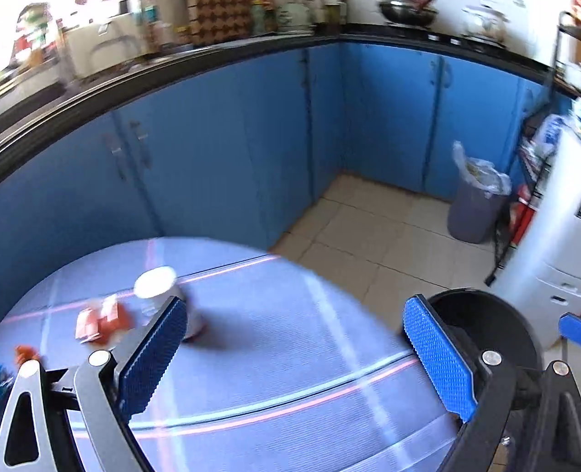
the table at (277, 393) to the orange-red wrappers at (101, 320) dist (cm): 18.0
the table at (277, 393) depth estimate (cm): 20.0
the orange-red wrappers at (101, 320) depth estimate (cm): 22.2
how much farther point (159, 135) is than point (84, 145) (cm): 13.8
